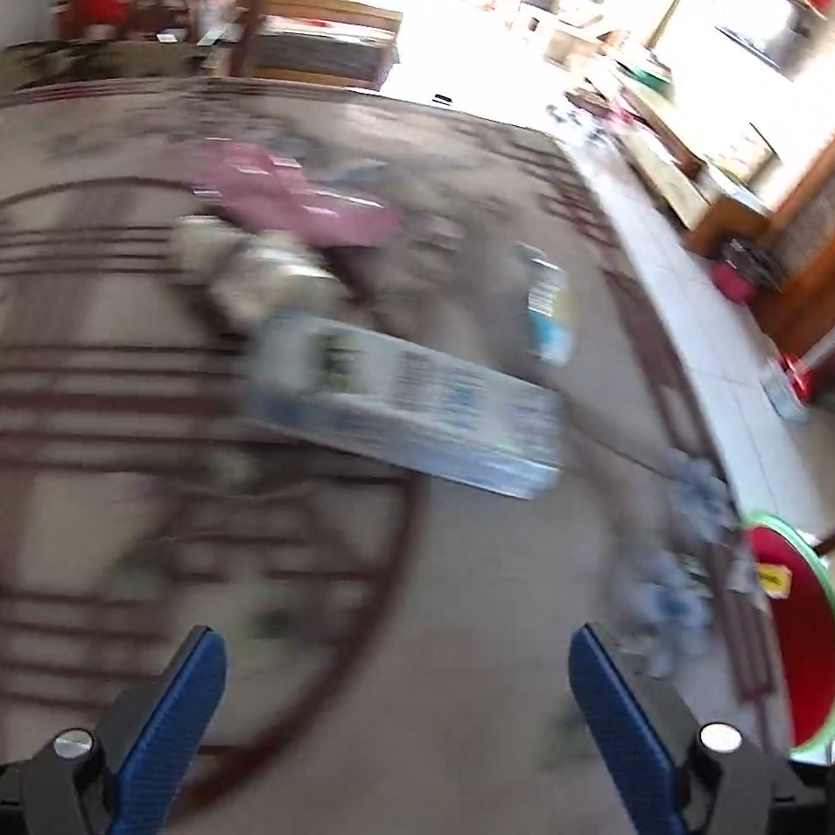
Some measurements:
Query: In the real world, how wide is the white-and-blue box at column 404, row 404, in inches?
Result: roughly 2.4 in
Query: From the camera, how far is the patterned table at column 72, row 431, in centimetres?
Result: roughly 23.0 cm
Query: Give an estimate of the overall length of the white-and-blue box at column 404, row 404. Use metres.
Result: roughly 0.155 m
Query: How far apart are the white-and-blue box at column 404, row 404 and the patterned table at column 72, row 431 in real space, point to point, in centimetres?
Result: roughly 16.5 cm
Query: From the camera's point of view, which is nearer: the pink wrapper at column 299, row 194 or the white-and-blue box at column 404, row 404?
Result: the white-and-blue box
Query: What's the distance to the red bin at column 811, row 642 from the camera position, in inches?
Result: roughly 17.6 in
